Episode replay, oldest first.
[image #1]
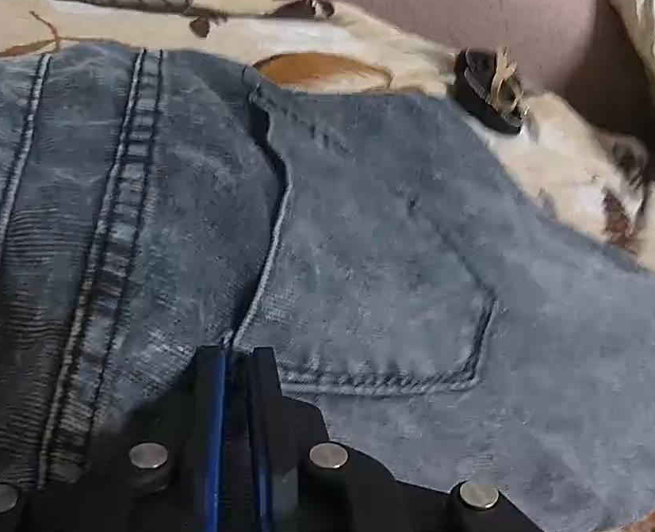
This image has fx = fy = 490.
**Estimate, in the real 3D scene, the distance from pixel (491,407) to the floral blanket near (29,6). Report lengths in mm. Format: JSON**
{"estimate_mm": 335}

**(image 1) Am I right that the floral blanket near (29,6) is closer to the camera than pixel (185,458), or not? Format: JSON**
{"estimate": false}

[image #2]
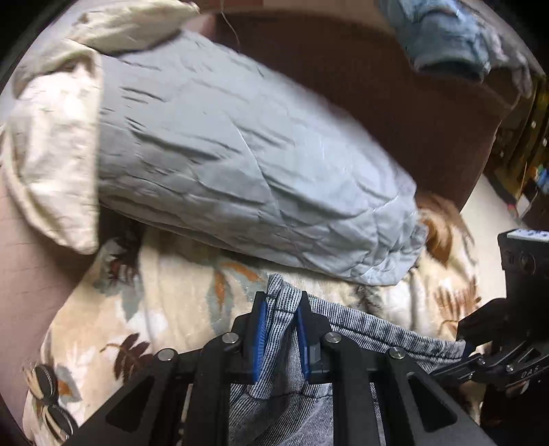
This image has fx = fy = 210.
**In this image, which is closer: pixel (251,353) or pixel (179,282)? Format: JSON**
{"estimate": "pixel (251,353)"}

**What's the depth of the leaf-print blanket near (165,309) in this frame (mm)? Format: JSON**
{"estimate_mm": 236}

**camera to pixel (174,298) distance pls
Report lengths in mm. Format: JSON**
{"estimate_mm": 245}

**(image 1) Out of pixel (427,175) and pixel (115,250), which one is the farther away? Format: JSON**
{"estimate": "pixel (427,175)"}

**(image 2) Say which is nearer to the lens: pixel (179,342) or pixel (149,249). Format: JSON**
{"estimate": "pixel (179,342)"}

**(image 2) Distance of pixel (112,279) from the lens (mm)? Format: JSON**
{"estimate_mm": 237}

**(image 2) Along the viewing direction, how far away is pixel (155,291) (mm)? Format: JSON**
{"estimate_mm": 244}

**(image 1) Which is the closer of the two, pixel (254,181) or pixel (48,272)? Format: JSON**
{"estimate": "pixel (48,272)"}

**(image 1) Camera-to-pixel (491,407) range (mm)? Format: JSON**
{"estimate_mm": 160}

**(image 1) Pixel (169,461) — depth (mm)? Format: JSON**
{"estimate_mm": 69}

